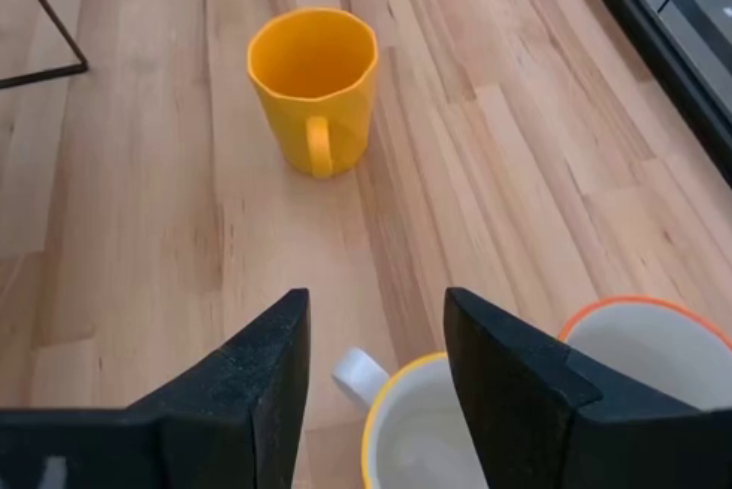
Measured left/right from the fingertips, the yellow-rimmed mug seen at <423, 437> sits 0.04 m to the right.
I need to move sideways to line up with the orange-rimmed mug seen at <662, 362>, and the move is 0.15 m to the right.
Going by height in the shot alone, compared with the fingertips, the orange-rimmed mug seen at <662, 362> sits lower.
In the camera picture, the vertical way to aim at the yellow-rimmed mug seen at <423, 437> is down.
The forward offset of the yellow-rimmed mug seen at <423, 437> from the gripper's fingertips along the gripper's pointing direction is 0.13 m.
